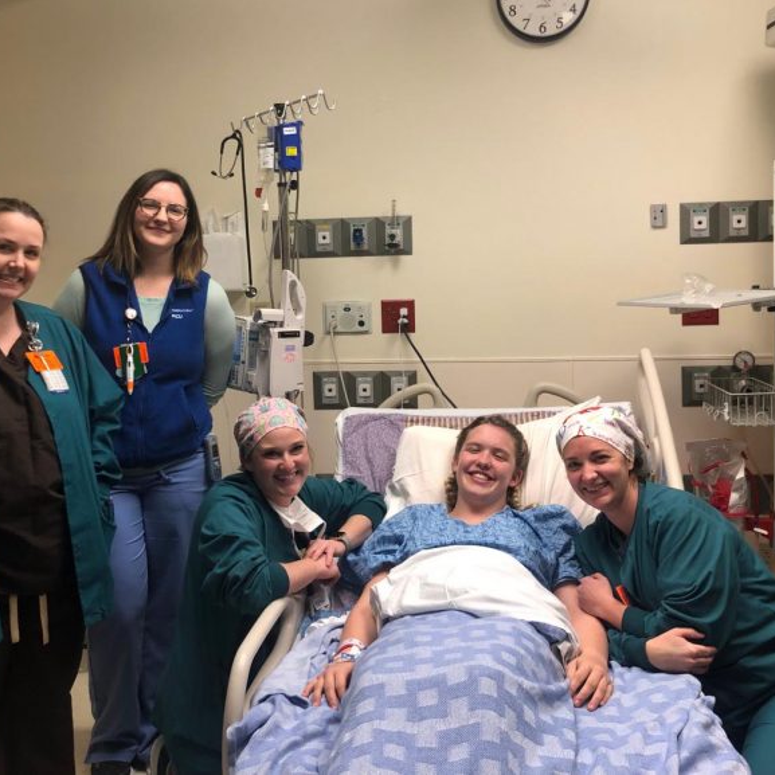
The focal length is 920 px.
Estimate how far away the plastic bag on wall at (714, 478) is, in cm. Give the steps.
Edges: (730, 439), (730, 518)
True span ≈ 26.9 cm
Span in pixels = 518 - 439 = 79 px
Distance = focal length · true span / span in pixels = 920 · 26.9 / 79 = 313.3 cm
